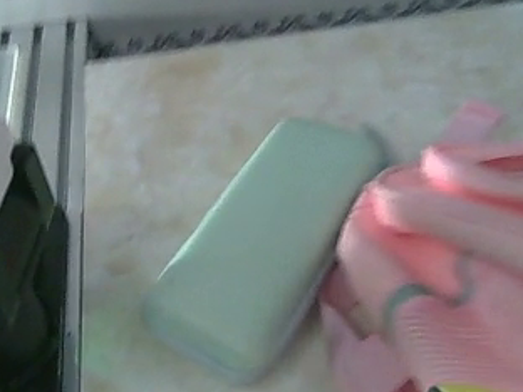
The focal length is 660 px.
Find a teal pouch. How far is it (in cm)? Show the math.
Location: (265, 245)
Opposite edges: (214, 201), (327, 273)
Apparent size = sqrt((327 - 214)**2 + (273 - 201)**2) = 134 px
True size ~ 7.6 cm
Depth = focal length * true size / apparent size = 660 * 7.6 / 134 = 37.4 cm
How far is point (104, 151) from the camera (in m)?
0.483
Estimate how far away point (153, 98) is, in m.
0.513
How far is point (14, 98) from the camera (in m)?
0.533
